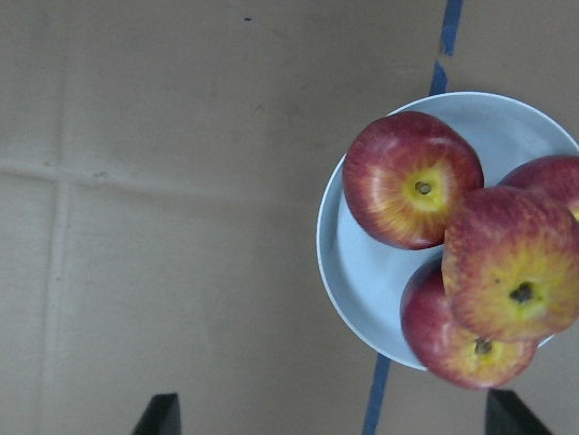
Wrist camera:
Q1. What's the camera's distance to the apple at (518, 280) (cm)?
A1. 22.1 cm

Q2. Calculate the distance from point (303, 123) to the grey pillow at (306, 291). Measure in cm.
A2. not in the image

